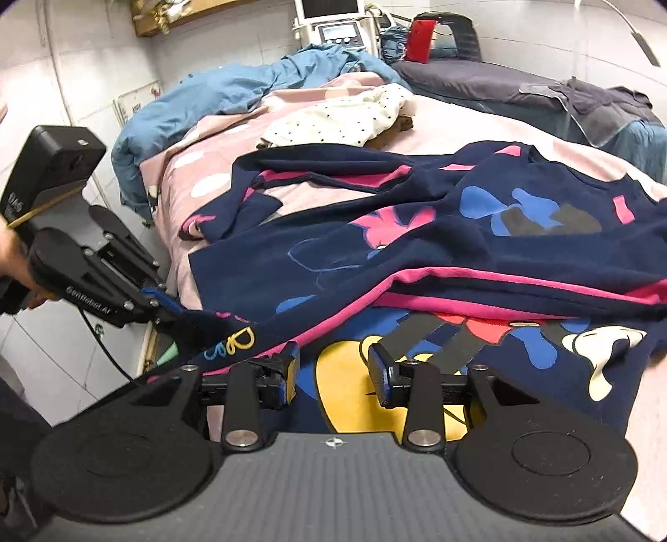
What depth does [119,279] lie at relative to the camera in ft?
0.578

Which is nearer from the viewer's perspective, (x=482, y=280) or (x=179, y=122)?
(x=482, y=280)

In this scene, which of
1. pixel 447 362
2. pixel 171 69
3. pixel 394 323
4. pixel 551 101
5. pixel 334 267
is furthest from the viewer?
pixel 171 69

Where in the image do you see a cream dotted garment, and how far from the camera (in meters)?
[342,119], 0.471 meters

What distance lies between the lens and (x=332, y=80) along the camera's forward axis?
89.0 centimetres

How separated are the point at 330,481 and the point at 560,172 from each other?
456mm

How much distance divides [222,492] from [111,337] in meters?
1.038

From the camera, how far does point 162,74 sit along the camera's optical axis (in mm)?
1413

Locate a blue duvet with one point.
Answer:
(217,96)

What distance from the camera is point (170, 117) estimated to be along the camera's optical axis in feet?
2.192

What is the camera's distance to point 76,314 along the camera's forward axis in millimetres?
644

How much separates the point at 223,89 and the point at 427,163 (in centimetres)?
65.1

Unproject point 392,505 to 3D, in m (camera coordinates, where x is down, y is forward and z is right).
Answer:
(0.037, 0.039, 0.009)

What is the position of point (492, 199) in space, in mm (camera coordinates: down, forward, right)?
(-81, 304, 171)

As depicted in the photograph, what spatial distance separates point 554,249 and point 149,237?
131.5cm

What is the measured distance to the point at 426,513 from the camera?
0.120 ft

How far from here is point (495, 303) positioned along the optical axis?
18.2 centimetres

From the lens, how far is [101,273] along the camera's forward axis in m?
0.162

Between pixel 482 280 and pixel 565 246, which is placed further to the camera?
pixel 565 246

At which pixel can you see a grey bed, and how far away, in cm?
(500, 88), 88.5 cm
